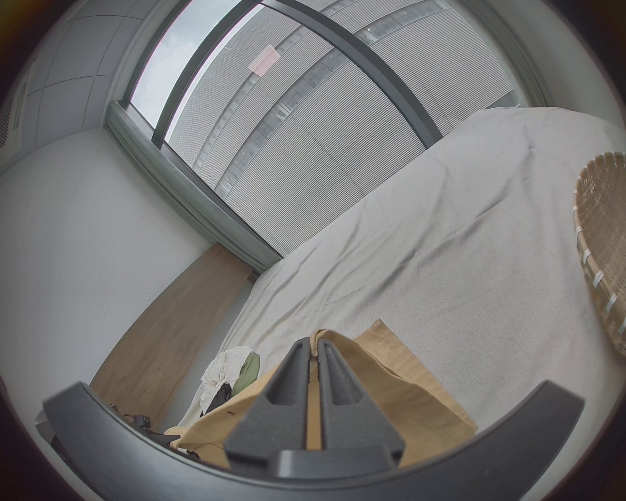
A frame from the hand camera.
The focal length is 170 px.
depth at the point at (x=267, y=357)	47cm
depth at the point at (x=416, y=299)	27cm
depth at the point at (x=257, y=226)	129cm
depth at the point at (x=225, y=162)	104cm
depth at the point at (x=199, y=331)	83cm
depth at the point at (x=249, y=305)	101cm
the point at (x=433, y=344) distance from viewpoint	19cm
